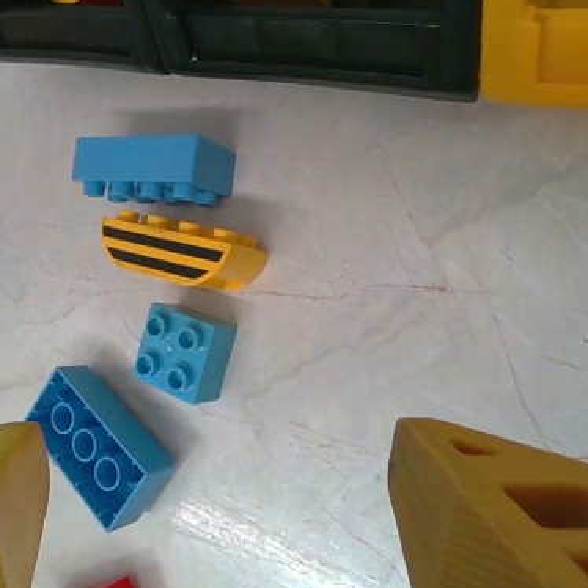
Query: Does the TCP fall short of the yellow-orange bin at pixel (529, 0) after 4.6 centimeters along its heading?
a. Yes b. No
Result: a
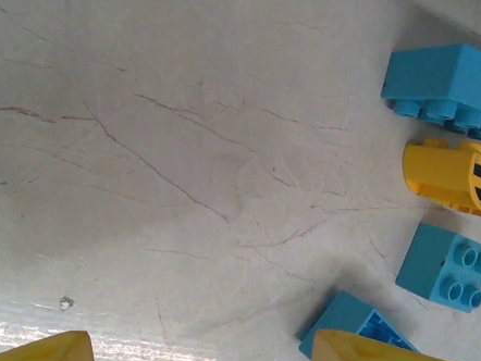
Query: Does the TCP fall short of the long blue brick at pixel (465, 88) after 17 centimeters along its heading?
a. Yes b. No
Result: b
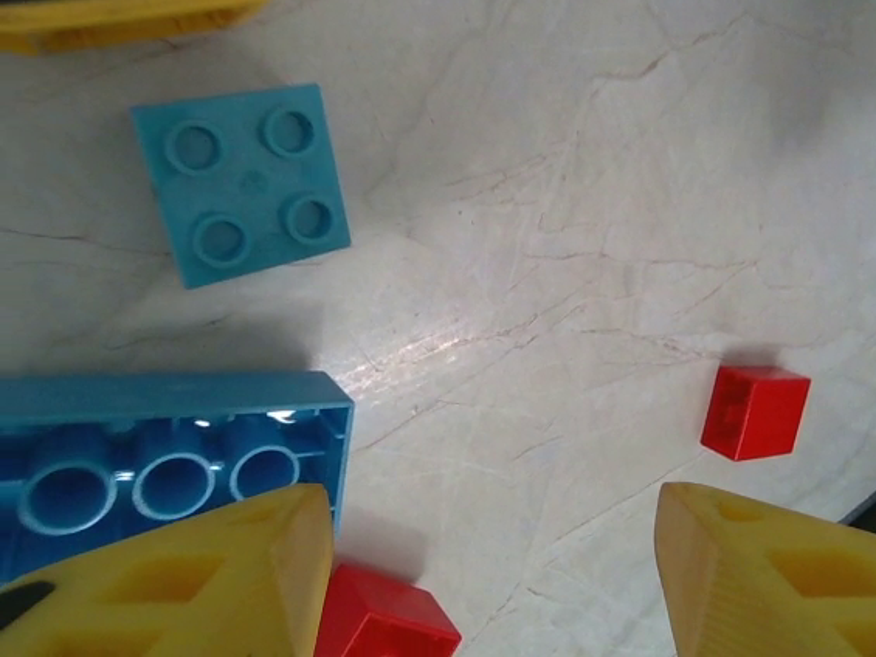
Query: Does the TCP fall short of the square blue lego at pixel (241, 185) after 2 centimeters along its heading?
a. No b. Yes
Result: b
